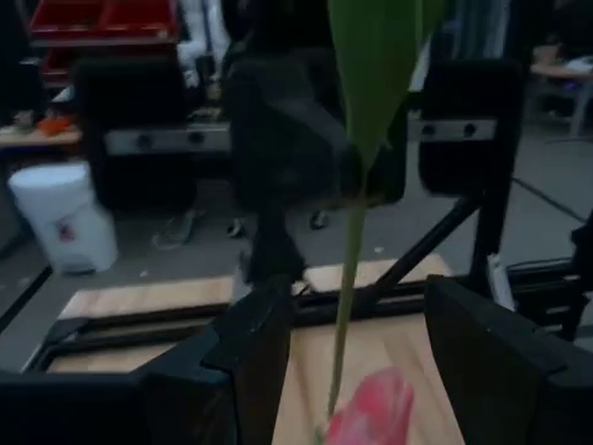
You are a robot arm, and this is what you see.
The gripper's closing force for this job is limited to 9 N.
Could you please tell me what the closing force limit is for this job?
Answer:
9 N
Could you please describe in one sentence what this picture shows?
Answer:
A reddish-pink bloom and a long green leaf on a slender stem appear near a dark gripper, with a blurry workshop-like room and black equipment behind them.
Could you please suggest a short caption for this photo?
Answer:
A pink bloom and green leaf before a robot gripper in a dim workshop.
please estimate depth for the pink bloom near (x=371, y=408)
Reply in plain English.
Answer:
Its depth is about 16.4 centimeters.
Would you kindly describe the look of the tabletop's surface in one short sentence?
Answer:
It has a light tan, wood-like look with bands of slightly different shades.
